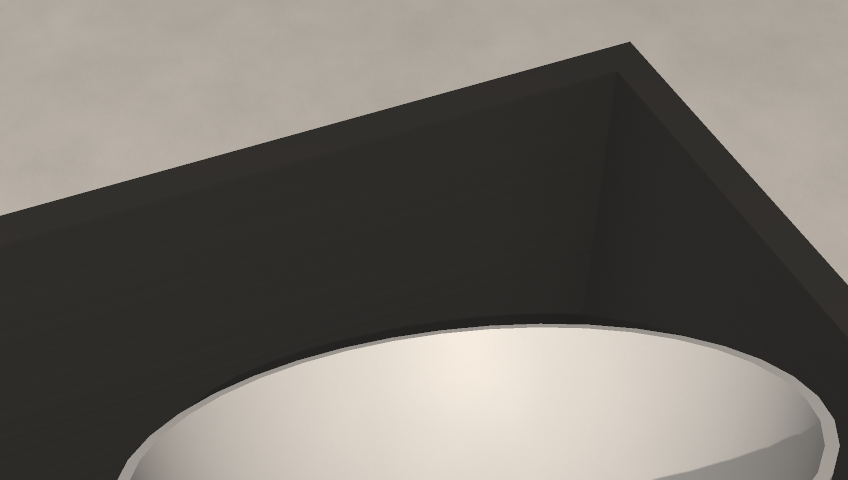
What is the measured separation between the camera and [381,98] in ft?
2.25

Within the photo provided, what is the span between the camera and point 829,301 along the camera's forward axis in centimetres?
36.8

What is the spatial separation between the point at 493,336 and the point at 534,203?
7.0cm

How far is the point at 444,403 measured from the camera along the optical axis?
0.40 meters

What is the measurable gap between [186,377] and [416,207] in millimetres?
87

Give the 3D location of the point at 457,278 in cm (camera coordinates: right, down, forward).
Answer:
(1.1, 1.2, 46.6)

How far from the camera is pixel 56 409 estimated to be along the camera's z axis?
1.401ft

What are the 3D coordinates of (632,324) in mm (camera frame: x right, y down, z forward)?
(68, 27, 473)

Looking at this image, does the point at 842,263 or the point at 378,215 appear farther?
the point at 842,263

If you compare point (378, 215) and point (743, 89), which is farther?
point (743, 89)

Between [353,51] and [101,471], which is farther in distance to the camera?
[353,51]

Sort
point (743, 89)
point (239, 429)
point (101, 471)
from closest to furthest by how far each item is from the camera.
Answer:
point (239, 429) → point (101, 471) → point (743, 89)

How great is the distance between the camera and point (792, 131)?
67.5 cm

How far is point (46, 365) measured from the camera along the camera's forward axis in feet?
1.35

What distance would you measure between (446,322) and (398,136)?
0.291 ft

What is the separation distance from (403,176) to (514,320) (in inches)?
3.61

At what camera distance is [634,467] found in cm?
37.8

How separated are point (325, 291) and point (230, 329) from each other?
1.22 inches

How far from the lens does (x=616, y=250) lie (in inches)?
18.43

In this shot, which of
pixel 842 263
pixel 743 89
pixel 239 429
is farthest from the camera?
pixel 743 89

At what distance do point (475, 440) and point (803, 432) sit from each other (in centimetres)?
10.0

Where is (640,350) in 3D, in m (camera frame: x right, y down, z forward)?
(0.057, 0.029, 0.384)

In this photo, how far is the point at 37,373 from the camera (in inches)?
16.29
